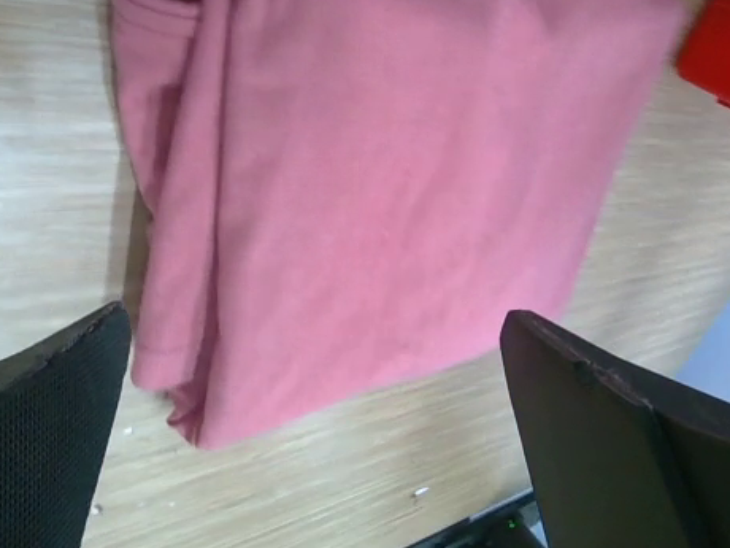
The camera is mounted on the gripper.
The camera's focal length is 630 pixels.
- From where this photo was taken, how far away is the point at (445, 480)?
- 21.9 inches
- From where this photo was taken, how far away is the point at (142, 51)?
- 7.0 inches
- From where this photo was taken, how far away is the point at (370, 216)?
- 9.4 inches
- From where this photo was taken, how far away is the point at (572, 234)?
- 13.0 inches
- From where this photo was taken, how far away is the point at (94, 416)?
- 4.8 inches
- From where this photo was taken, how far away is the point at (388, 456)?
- 18.2 inches
